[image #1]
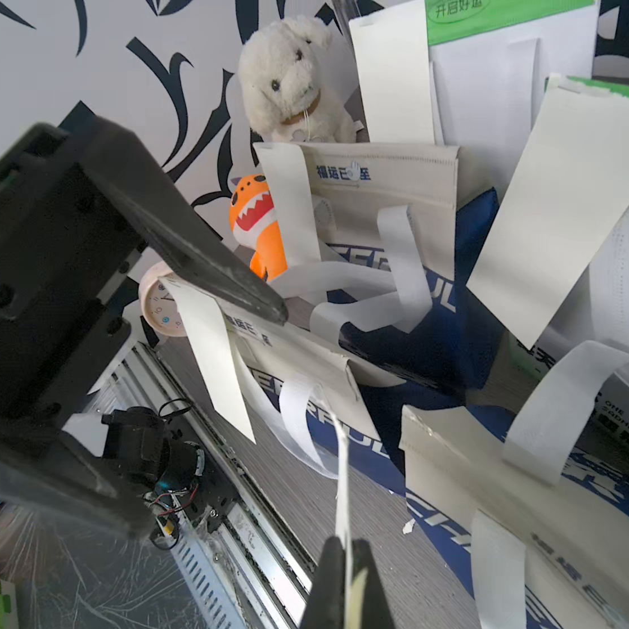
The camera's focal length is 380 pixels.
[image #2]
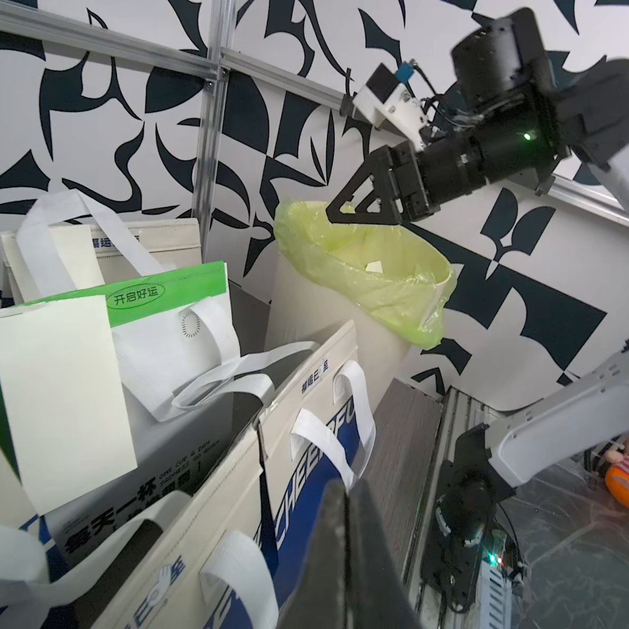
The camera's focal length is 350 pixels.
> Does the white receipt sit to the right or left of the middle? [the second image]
left
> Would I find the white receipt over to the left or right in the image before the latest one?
right
